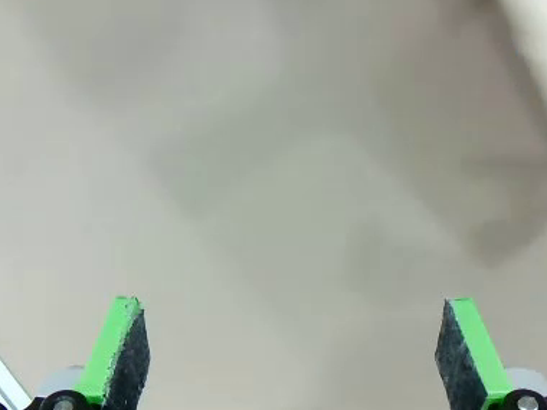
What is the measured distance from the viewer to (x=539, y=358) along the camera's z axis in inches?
15.27

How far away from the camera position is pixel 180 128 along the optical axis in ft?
1.208

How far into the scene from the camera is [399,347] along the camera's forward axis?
14.97 inches

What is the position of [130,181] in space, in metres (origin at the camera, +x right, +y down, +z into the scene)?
(-0.104, -0.016, 0.367)

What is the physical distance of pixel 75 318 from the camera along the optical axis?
366 millimetres

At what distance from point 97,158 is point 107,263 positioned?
0.077 meters

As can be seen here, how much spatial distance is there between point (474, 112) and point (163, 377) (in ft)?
1.026

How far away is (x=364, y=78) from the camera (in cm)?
37.1

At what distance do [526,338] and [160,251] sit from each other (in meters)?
0.301

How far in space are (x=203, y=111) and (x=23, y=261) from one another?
0.178 m

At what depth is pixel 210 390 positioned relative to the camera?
37.2 cm

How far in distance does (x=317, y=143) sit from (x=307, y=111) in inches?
0.95

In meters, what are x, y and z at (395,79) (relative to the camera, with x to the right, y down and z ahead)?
(0.091, -0.094, 0.376)

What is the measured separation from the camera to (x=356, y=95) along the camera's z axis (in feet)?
1.224

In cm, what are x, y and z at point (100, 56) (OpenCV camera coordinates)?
(-12.8, -10.7, 35.5)

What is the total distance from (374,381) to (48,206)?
0.280 metres

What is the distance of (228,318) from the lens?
372mm

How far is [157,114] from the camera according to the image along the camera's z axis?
367 millimetres
